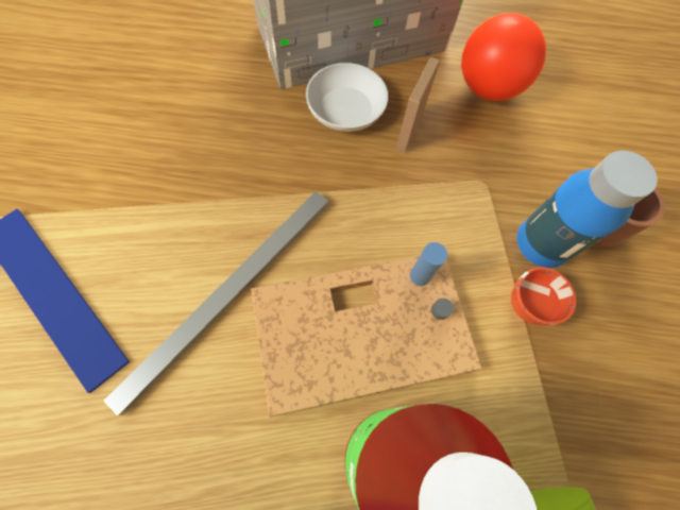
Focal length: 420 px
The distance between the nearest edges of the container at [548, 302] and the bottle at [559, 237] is 0.9 cm.
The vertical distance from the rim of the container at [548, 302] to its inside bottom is 1.4 cm.
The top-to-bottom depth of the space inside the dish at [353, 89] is 1.6 cm.
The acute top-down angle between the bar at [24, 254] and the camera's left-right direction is 47°.
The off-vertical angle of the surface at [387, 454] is 29°.
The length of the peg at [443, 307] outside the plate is 0.9 cm.
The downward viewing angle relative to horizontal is 68°.
